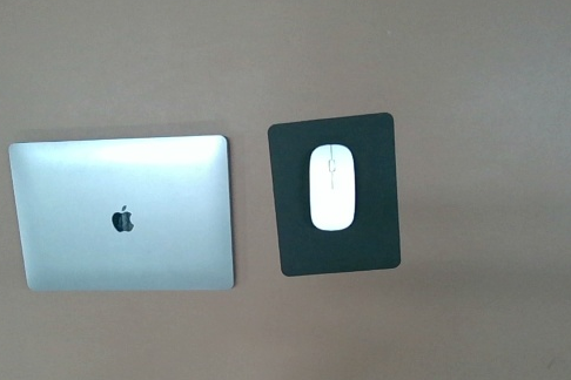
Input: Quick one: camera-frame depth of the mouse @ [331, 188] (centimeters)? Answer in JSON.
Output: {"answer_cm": 58.8}
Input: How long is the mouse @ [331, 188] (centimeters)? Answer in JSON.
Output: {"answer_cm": 11.1}
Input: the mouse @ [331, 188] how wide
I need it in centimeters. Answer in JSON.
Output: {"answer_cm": 5.9}
